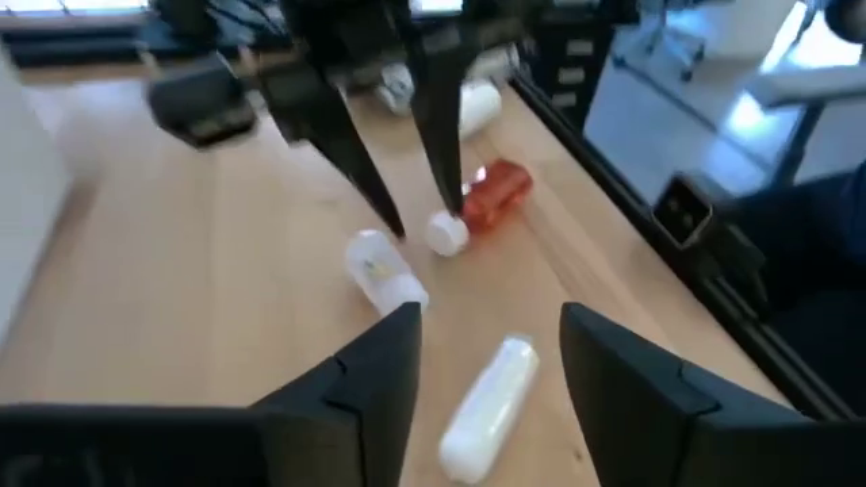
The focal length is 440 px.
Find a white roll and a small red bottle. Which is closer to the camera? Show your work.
White roll: pixel (482, 421), depth ≈ 22.7 cm
Small red bottle: pixel (497, 190), depth ≈ 35.2 cm
Comparison: 22.7 < 35.2
Closer to the camera: white roll
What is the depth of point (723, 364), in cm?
28.6
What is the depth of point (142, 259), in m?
0.32
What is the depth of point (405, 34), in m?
0.20
